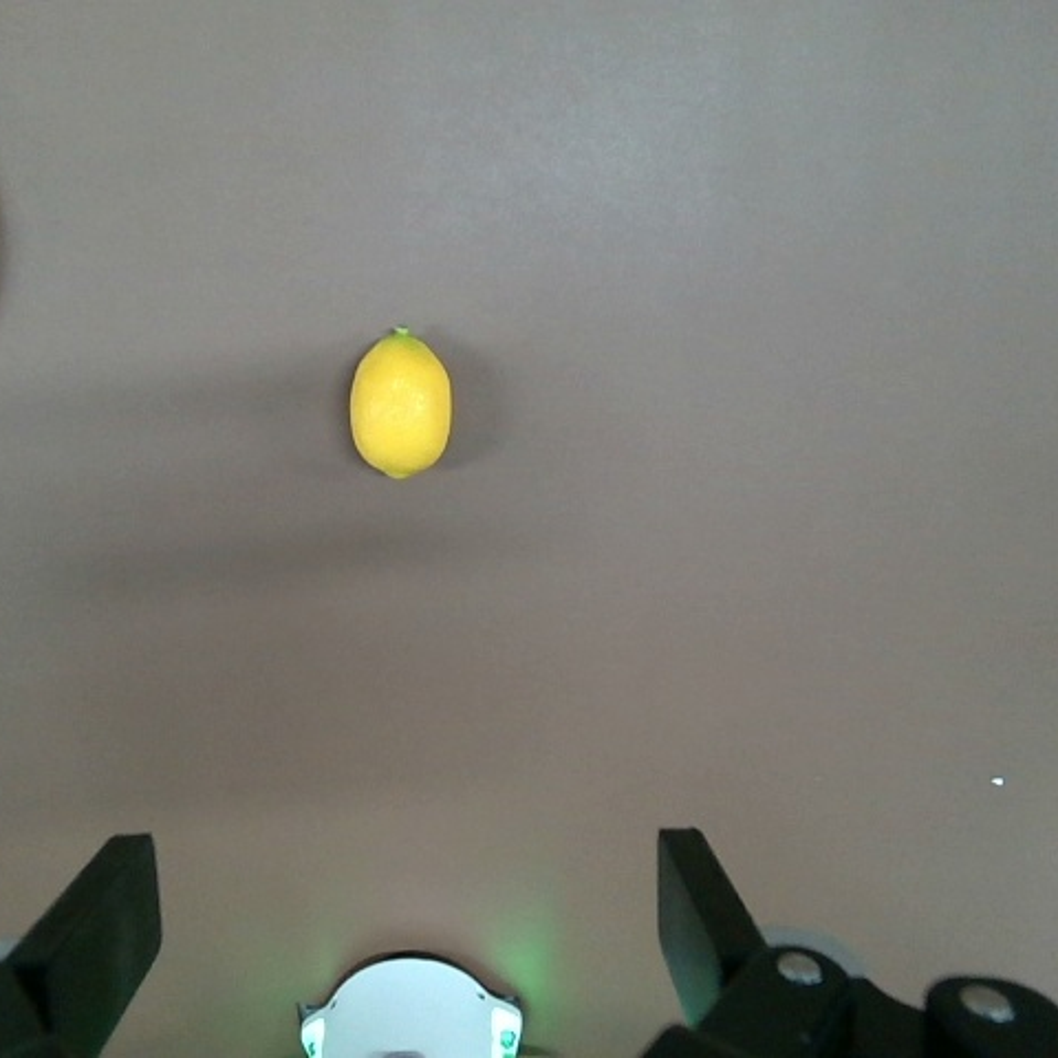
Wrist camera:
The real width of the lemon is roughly six centimetres.
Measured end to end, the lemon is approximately nine centimetres.
